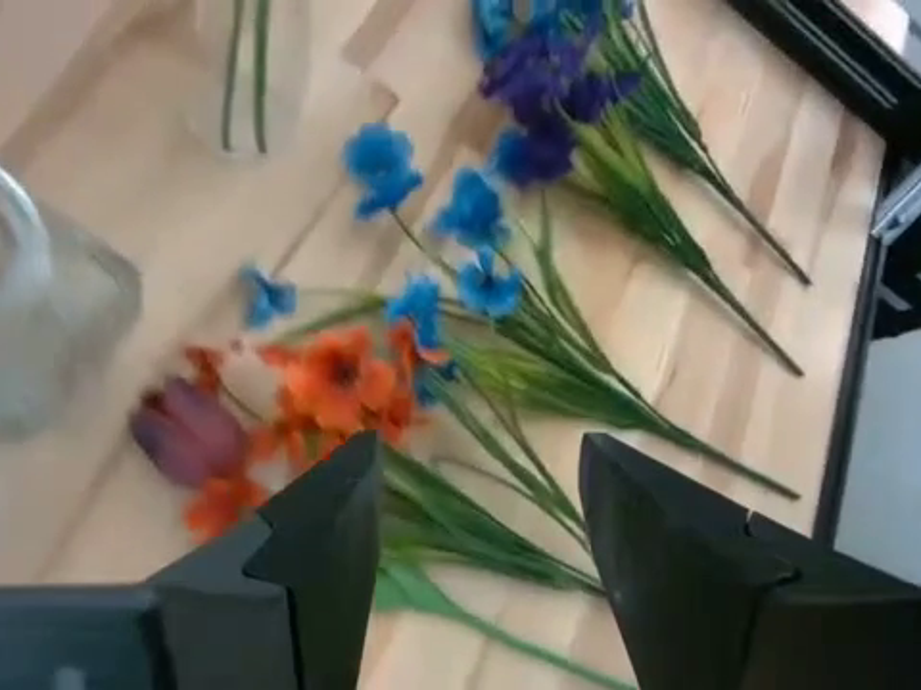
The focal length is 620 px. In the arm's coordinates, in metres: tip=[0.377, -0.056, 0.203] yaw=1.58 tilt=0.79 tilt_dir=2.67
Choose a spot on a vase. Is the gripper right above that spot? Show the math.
Vase: pixel (254, 31)
Where the gripper would land: (267, 523)
Error right in the image ≈ -0.031 m
Error up in the image ≈ 0.254 m
Image right, in the arm's axes = (cos(yaw), sin(yaw)) = (cos(1.58), sin(1.58)) = (-0.009, 1.000)
Image up, in the arm's axes = (-sin(yaw), cos(yaw)) = (-1.000, -0.009)
Move = error right * image right + error up * image up = -0.031 * (-0.009, 1.000) + 0.254 * (-1.000, -0.009) = (-0.254, -0.033) m
New position = tip + move = (0.377, -0.056) + (-0.254, -0.033) = (0.123, -0.089) m
Length of the move = sqrt((-0.254)^2 + (-0.033)^2) = 0.256 m
Lined up (within 0.02 m)? 0.256 >= 0.02, so no
